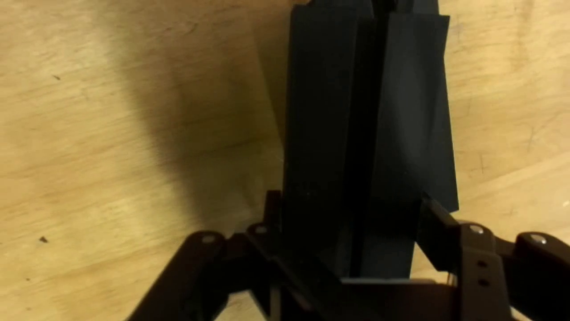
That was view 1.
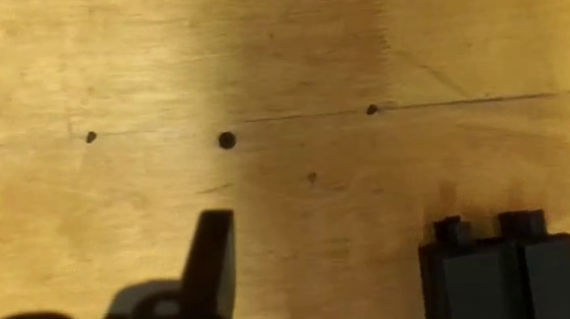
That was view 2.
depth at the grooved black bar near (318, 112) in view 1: 0.134 m.
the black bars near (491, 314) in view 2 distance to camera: 0.345 m.
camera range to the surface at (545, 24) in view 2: 0.379 m.
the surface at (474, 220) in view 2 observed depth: 0.385 m.
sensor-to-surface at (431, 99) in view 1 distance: 0.137 m.
